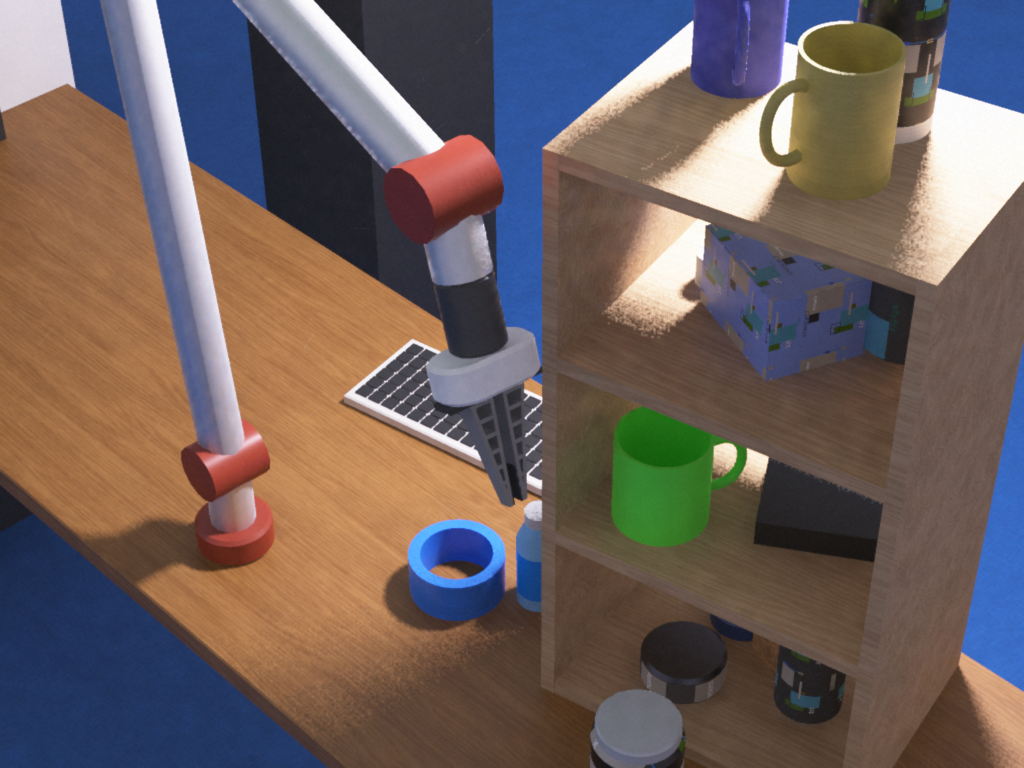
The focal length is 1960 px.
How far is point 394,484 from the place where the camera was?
2.174 meters

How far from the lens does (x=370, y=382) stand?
7.499 ft

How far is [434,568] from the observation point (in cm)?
207.2

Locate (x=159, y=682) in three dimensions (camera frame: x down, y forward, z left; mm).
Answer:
(433, 2836, 511)

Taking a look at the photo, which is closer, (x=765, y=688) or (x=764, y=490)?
(x=764, y=490)

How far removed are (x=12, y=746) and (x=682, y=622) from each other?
1.216 metres

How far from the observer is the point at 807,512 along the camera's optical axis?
1.772m

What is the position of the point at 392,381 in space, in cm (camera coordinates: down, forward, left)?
(-0.3, 228.7, 14.0)

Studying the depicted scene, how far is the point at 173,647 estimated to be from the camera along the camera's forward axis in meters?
2.888

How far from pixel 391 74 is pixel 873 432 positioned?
151.0 cm

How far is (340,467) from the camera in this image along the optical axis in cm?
219.7

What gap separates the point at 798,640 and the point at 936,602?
6.27 inches

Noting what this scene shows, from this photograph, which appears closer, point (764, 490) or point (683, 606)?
point (764, 490)

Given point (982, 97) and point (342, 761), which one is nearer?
point (342, 761)

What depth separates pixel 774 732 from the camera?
1876mm

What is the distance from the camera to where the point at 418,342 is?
2.348m

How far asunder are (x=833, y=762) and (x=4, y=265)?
126.1cm
